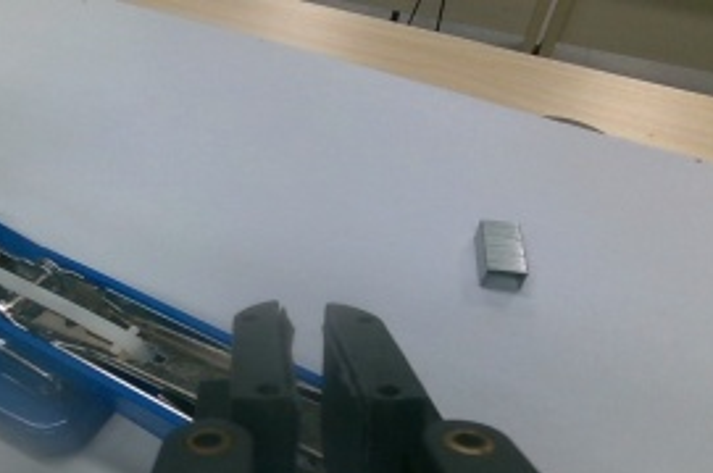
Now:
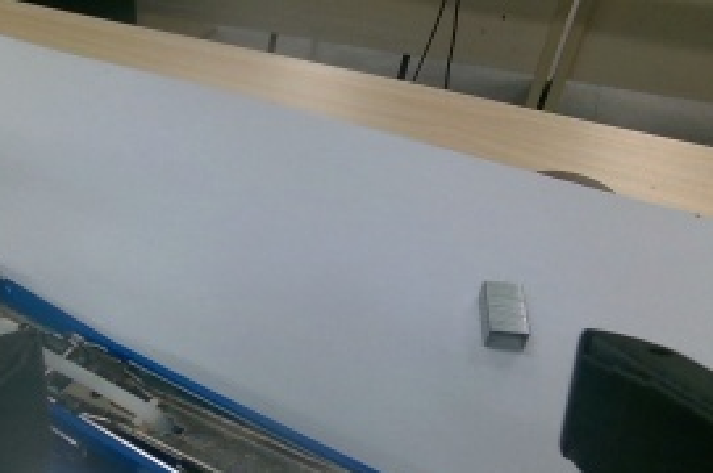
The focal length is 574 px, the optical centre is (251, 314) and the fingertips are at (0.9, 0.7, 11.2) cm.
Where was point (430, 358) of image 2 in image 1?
[424, 297]
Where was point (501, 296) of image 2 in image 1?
[500, 235]
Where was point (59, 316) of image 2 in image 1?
[29, 245]
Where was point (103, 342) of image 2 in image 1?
[78, 269]
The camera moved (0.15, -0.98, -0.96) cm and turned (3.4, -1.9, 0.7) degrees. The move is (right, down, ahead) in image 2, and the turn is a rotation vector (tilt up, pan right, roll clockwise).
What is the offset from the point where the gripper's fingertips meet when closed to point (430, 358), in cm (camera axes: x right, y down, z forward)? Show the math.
Same point in image 1: (424, 297)
Lens distortion: small
Corrected for the turn = (424, 297) rotated by (-3.4, 1.9, -0.7) degrees = (445, 329)
Parallax in y = 329 - 358 = -29 px
Pixels from centre = 329 - 314 = 15 px
Depth = (focal length × move down - pixels from centre × move ahead) / parallax = (574 × (-0.98) - 15 × (-0.96)) / (-29) = (-562.52 - (-14.4)) / (-29) = -548.12 / (-29) = 18.9 cm
Right of the camera = (x - centre x) × depth / focal length = (430 - 251) × 18.9 / 574 = 5.9 cm
Down from the camera = (y - centre y) × depth / focal length = (358 - 314) × 18.9 / 574 = 1.4 cm
Offset = (right, down, depth) - fingertips = (5.9, 1.4, 18.9) - (0.9, 0.7, 11.2) = (5.0, 0.7, 7.7) cm
Between the fingers? no
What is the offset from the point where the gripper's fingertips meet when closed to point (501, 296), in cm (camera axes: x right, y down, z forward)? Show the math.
Same point in image 1: (500, 235)
Lens distortion: small
Corrected for the turn = (500, 235) rotated by (-3.4, 1.9, -0.7) degrees = (520, 265)
Parallax in y = 265 - 296 = -31 px
Pixels from centre = 265 - 314 = -49 px
Depth = (focal length × move down - pixels from centre × move ahead) / parallax = (574 × (-0.98) - (-49) × (-0.96)) / (-31) = (-562.52 - 47.04) / (-31) = -609.56 / (-31) = 19.7 cm
Right of the camera = (x - centre x) × depth / focal length = (501 - 251) × 19.7 / 574 = 8.6 cm
Down from the camera = (y - centre y) × depth / focal length = (296 - 314) × 19.7 / 574 = -0.6 cm
Offset = (right, down, depth) - fingertips = (8.6, -0.6, 19.7) - (0.9, 0.7, 11.2) = (7.7, -1.3, 8.5) cm
Between the fingers? no
